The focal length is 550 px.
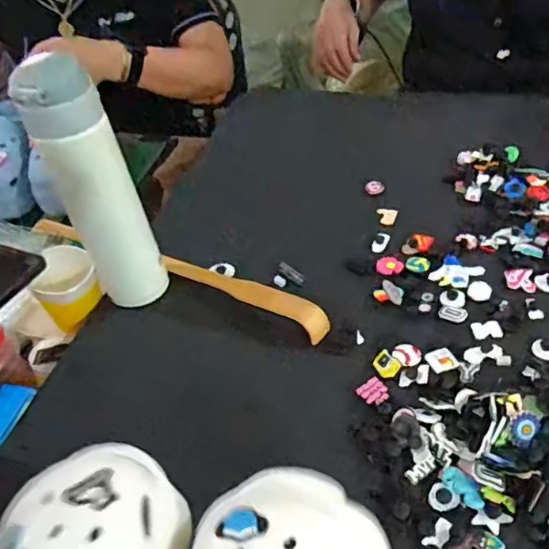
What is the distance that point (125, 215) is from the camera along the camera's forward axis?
0.543 metres

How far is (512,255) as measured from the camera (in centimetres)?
56.7

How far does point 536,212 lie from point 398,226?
0.155 m

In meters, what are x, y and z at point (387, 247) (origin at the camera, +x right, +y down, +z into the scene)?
(0.127, -0.026, 0.604)

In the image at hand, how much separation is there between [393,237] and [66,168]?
1.098ft

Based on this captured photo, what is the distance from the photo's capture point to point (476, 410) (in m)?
0.416

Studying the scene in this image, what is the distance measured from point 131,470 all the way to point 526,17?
1041mm

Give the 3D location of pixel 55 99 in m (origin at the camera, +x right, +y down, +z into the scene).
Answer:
(-0.163, -0.129, 0.460)

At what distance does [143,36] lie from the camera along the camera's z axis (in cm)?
110.4

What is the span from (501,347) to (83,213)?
1.270ft

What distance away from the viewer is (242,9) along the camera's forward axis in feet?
6.889

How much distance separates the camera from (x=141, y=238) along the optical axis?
1.855 ft

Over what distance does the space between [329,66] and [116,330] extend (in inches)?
26.13

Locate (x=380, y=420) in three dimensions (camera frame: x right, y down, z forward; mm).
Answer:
(87, 119, 428)

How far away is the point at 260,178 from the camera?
3.402 feet

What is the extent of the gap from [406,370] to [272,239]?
0.614 m

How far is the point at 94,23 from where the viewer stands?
1.046 meters

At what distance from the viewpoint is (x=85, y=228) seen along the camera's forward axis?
1.709 feet
